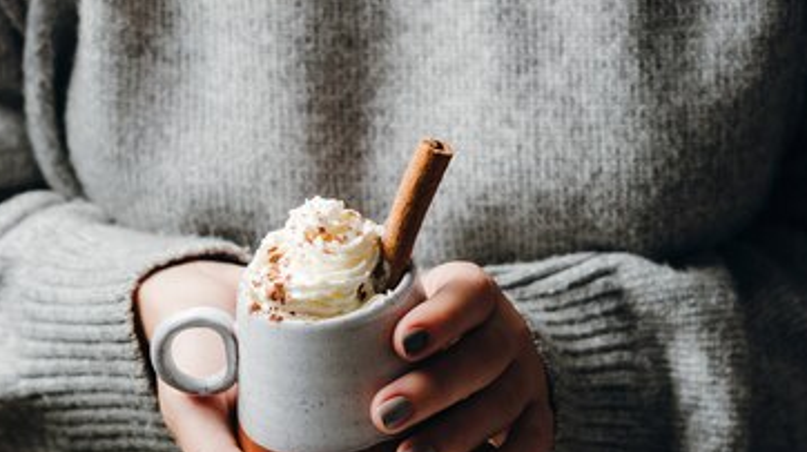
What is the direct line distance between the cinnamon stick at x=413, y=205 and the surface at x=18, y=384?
Approximately 0.37 meters.
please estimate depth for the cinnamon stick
Approximately 1.09 meters.
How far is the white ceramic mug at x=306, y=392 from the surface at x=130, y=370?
Approximately 0.25 meters.
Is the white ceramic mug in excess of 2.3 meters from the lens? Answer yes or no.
No.
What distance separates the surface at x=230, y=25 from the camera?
Approximately 1.37 meters.
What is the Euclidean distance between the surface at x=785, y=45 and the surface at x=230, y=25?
Approximately 0.29 meters.
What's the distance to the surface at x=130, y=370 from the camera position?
Approximately 1.32 meters.
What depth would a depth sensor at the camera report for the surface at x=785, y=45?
Approximately 1.35 meters.
